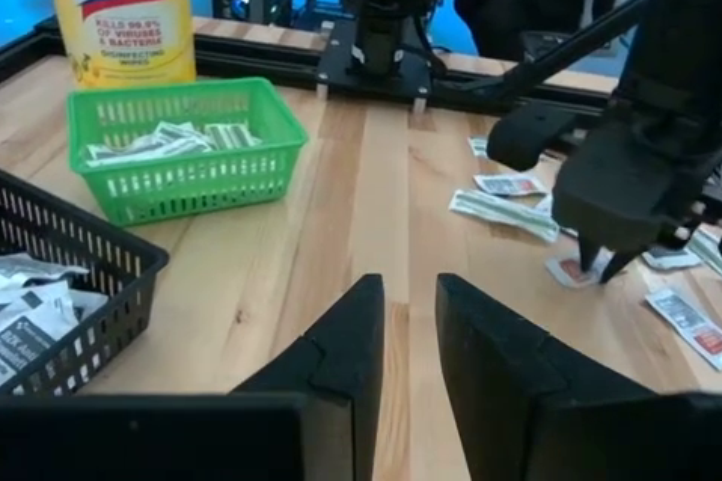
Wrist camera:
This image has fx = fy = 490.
For the fingertips to be even with the white printed packet at (712, 343), the arm must advance 17.7 centimeters.
To reach the white printed packet at (712, 343), the hand has to go right.
Seen from the wrist camera, the green bin at (175, 186) is offset from the fingertips by 14.2 centimeters left.
The horizontal offset in the image from the tool tip to the thin white packet at (0, 272) is 20.2 centimeters left.
For the fingertips to be even with the green bin at (175, 186), the arm must advance 22.2 centimeters.
